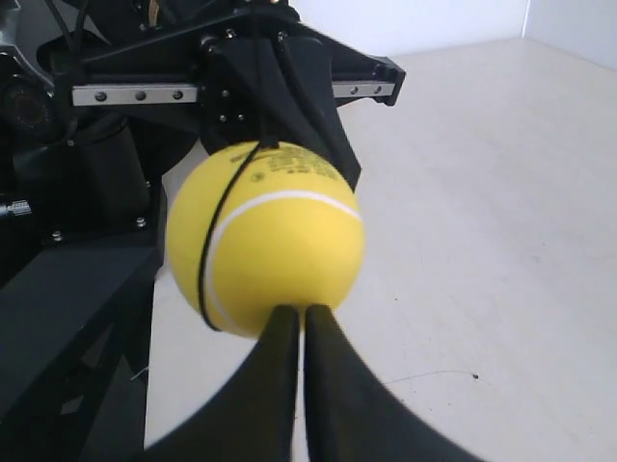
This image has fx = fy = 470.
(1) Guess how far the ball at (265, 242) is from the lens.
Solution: 11.5 cm
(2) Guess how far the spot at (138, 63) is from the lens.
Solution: 20.5 cm
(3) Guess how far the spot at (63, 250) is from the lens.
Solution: 38.9 cm
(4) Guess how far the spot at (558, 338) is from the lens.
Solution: 31.4 cm
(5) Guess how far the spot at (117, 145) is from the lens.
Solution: 37.1 cm
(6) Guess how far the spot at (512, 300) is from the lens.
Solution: 34.4 cm
